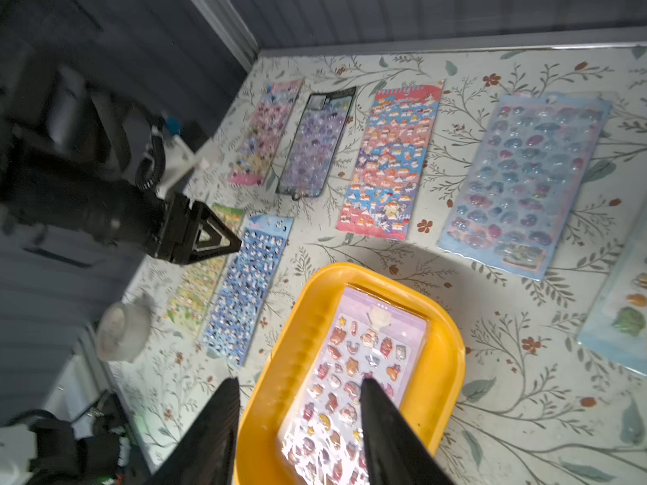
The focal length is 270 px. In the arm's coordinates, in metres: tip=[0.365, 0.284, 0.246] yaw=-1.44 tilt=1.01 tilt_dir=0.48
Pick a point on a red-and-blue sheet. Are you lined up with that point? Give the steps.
Red-and-blue sheet: pixel (388, 159)
Where the gripper would land if lowered straight down: (410, 387)
Gap right in the picture ~ 0.013 m (measured in the arm's xy plane; from this camera angle, the point appears left of the landing spot)
Gap up in the picture ~ 0.263 m
Picture right, in the arm's axes = (cos(yaw), sin(yaw)) = (cos(-1.44), sin(-1.44)) = (0.130, -0.991)
Picture up, in the arm's axes = (-sin(yaw), cos(yaw)) = (0.991, 0.130)
Move = gap right * picture right + gap up * picture up = 0.013 * (0.130, -0.991) + 0.263 * (0.991, 0.130) = (0.262, 0.021) m
Goal = tip + move = (0.365, 0.284) + (0.262, 0.021) = (0.627, 0.305) m
Distance to move = sqrt(0.262**2 + 0.021**2) = 0.263 m
Lined up (within 0.02 m)? 0.263 >= 0.02, so no
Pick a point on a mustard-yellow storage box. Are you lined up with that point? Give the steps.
Mustard-yellow storage box: pixel (445, 358)
Where the gripper would land if lowered straight down: (410, 387)
Gap right in the picture ~ 0.036 m
Gap up in the picture ~ 0.023 m
Picture right, in the arm's axes = (cos(yaw), sin(yaw)) = (cos(-1.44), sin(-1.44)) = (0.130, -0.991)
Picture up, in the arm's axes = (-sin(yaw), cos(yaw)) = (0.991, 0.130)
Move = gap right * picture right + gap up * picture up = 0.036 * (0.130, -0.991) + 0.023 * (0.991, 0.130) = (0.027, -0.033) m
Goal = tip + move = (0.365, 0.284) + (0.027, -0.033) = (0.392, 0.251) m
Distance to move = sqrt(0.027**2 + (-0.033)**2) = 0.043 m
Lined up (within 0.02 m)? 0.043 >= 0.02, so no
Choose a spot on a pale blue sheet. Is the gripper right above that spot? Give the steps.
Pale blue sheet: pixel (522, 181)
Where the gripper would land if lowered straight down: (410, 387)
Gap right in the picture ~ 0.142 m
Gap up in the picture ~ 0.182 m
Picture right, in the arm's axes = (cos(yaw), sin(yaw)) = (cos(-1.44), sin(-1.44)) = (0.130, -0.991)
Picture up, in the arm's axes = (-sin(yaw), cos(yaw)) = (0.991, 0.130)
Move = gap right * picture right + gap up * picture up = 0.142 * (0.130, -0.991) + 0.182 * (0.991, 0.130) = (0.199, -0.117) m
Goal = tip + move = (0.365, 0.284) + (0.199, -0.117) = (0.564, 0.167) m
Distance to move = sqrt(0.199**2 + (-0.117)**2) = 0.231 m
Lined up (within 0.02 m)? 0.231 >= 0.02, so no
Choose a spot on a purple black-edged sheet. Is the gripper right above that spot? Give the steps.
Purple black-edged sheet: pixel (316, 143)
Where the gripper would land if lowered straight down: (410, 387)
Gap right in the picture ~ -0.094 m
Gap up in the picture ~ 0.339 m
Picture right, in the arm's axes = (cos(yaw), sin(yaw)) = (cos(-1.44), sin(-1.44)) = (0.130, -0.991)
Picture up, in the arm's axes = (-sin(yaw), cos(yaw)) = (0.991, 0.130)
Move = gap right * picture right + gap up * picture up = -0.094 * (0.130, -0.991) + 0.339 * (0.991, 0.130) = (0.324, 0.137) m
Goal = tip + move = (0.365, 0.284) + (0.324, 0.137) = (0.689, 0.421) m
Distance to move = sqrt(0.324**2 + 0.137**2) = 0.352 m
Lined up (within 0.02 m)? 0.352 >= 0.02, so no
